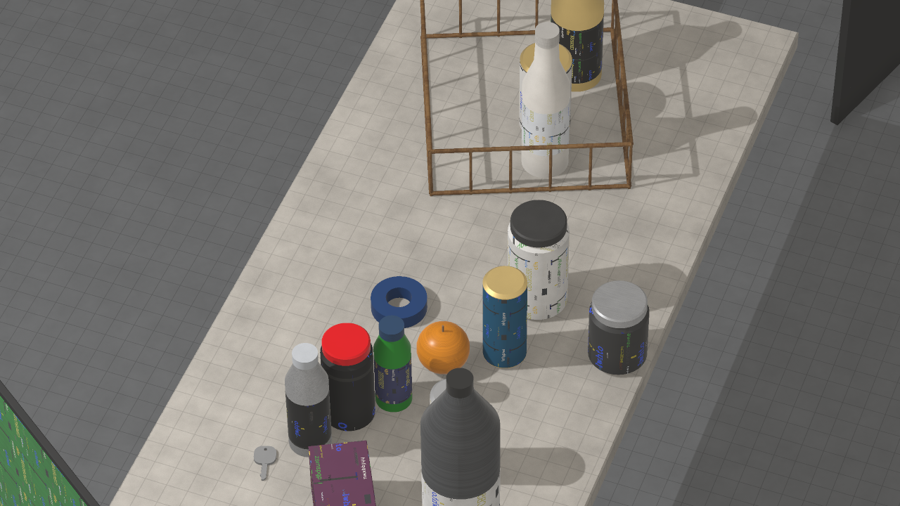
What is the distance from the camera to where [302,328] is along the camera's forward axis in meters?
4.119

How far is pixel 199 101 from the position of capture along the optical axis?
5470 millimetres

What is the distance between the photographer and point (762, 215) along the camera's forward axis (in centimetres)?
529.1

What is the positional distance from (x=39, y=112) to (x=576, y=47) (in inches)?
55.07

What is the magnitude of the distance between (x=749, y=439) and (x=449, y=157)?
90.1 cm

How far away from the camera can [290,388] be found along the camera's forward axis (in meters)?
3.905

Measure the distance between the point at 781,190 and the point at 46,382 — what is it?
1.194 m

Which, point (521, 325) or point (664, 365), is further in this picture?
point (664, 365)

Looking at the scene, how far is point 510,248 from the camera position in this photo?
159.56 inches

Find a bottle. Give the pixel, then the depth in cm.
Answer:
(545, 105), 418.9 cm

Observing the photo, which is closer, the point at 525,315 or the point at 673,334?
the point at 525,315

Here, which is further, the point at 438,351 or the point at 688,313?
the point at 688,313

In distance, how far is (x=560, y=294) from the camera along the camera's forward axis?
4101 mm

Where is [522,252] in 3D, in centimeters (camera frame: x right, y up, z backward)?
(8.6, 0.0, -403.6)

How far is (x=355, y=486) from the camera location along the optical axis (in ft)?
12.656

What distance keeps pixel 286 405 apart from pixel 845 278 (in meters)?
1.497

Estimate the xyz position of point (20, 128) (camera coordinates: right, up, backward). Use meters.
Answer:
(-0.691, 0.199, -5.432)

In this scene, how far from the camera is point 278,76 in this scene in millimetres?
5507
